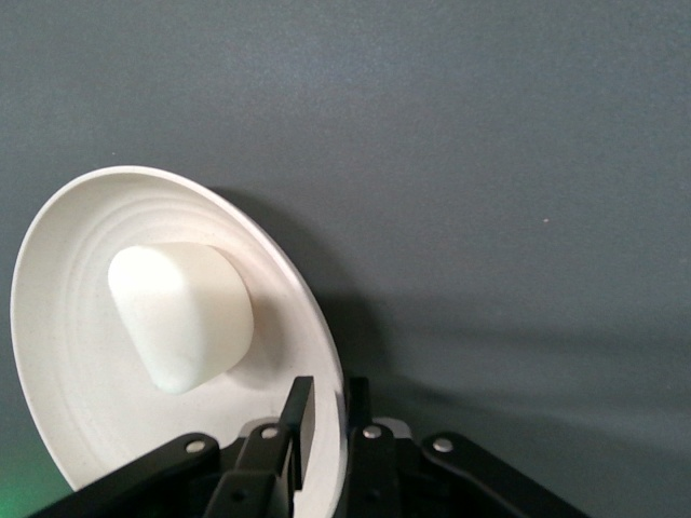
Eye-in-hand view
How long would a straight line from the bun at (x=183, y=312) to the plate at (x=75, y=357) be?
a: 58 millimetres
b: 119 millimetres
=> b: 119 millimetres
How long would a straight line from the spot at pixel (x=315, y=215) to the spot at pixel (x=92, y=342) be?
a: 148 millimetres
b: 230 millimetres
c: 96 millimetres
=> a: 148 millimetres
How long would a straight line from the spot at pixel (x=551, y=57) to the spot at pixel (x=157, y=275) be?
a: 222 millimetres
b: 152 millimetres
c: 324 millimetres
=> b: 152 millimetres
How long would a straight line from the spot at pixel (x=503, y=414) to the spot at pixel (x=569, y=485) be?
a: 16 millimetres
b: 34 millimetres
=> b: 34 millimetres
Estimate the camera's range to the plate at (x=75, y=357).
a: 225 millimetres
b: 148 millimetres
=> a: 225 millimetres
Depth of the bun at (x=183, y=312) from the viewer?
a: 74 millimetres
b: 152 millimetres
=> b: 152 millimetres
